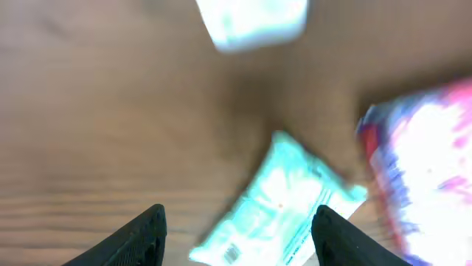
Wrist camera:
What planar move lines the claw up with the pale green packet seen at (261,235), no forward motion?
0.017 m to the right; 0.064 m down.
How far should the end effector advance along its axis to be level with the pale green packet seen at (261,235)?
Approximately 0.047 m.
